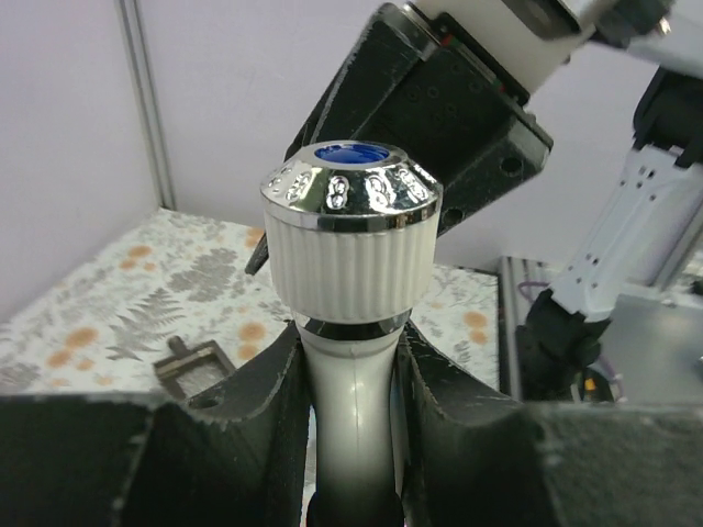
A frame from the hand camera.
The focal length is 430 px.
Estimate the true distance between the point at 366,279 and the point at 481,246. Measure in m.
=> 0.815 meters.
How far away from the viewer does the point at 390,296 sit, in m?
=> 0.090 meters.
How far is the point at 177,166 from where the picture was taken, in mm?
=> 902 millimeters.
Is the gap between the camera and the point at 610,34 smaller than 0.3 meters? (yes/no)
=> Yes.
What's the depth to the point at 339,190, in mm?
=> 82 millimeters.
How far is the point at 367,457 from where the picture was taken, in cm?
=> 10.7 centimeters.
